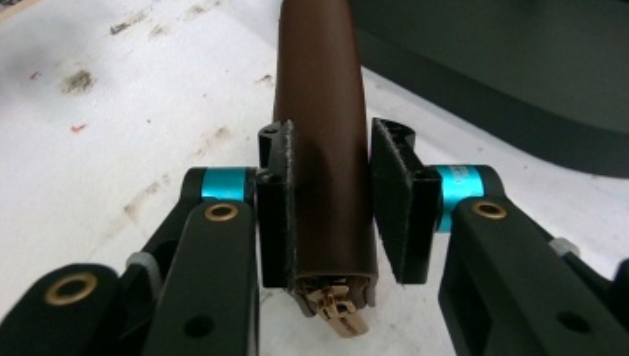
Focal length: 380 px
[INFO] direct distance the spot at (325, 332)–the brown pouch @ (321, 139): 8.5 centimetres.
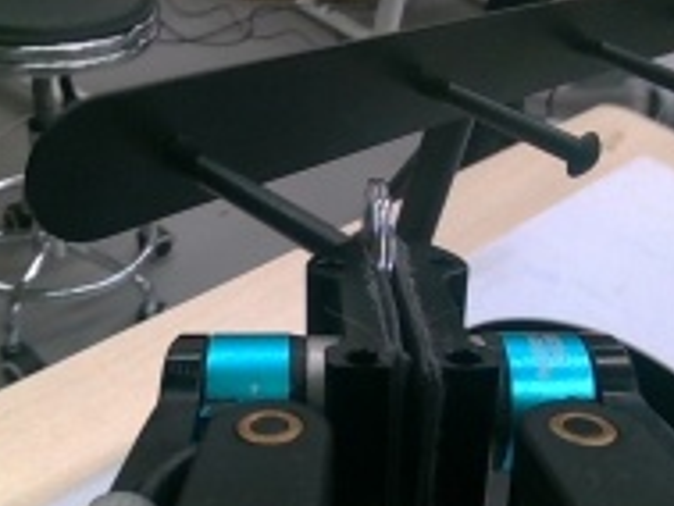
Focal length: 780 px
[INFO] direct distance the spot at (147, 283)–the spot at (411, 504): 129.5 centimetres.
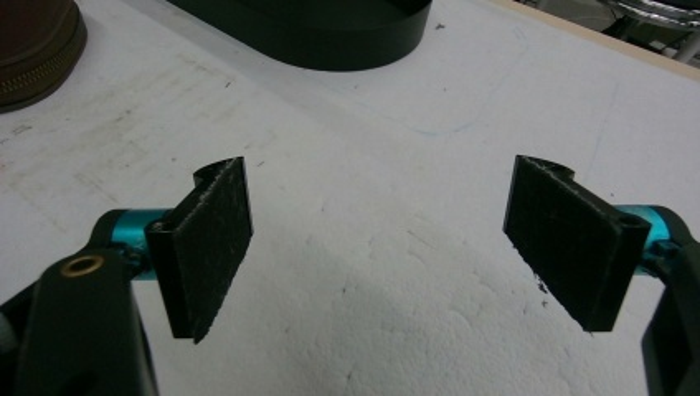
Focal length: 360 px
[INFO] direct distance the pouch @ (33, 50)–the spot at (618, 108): 35.8 centimetres.
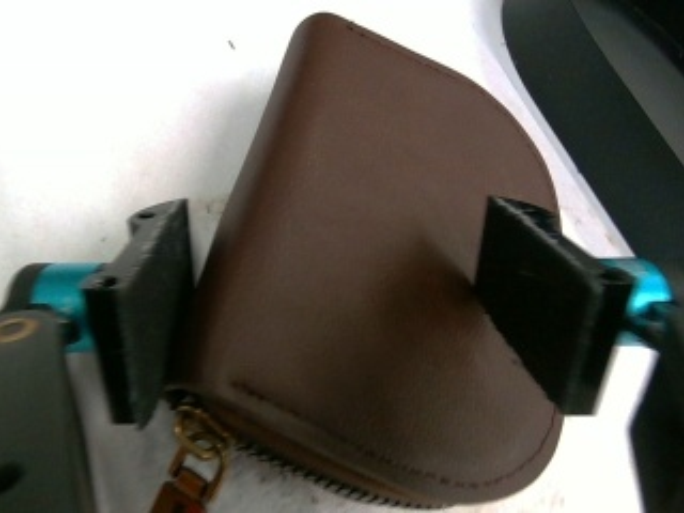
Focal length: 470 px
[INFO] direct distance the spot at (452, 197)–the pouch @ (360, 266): 2.8 centimetres.
